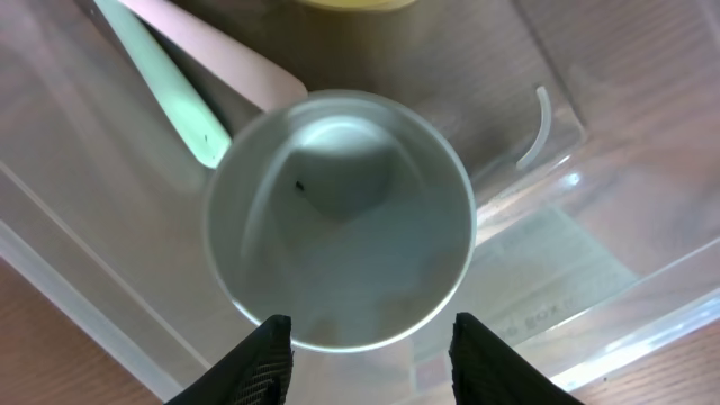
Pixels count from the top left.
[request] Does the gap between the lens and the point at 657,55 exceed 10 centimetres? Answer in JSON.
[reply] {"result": true}
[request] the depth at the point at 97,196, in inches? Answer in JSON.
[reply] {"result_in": 8.1}
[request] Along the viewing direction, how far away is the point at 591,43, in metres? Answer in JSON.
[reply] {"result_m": 0.160}
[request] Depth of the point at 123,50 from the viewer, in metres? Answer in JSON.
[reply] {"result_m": 0.177}
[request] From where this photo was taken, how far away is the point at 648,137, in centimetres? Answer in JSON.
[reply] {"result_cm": 17.1}
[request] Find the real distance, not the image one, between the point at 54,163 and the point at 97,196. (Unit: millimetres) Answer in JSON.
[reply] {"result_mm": 28}
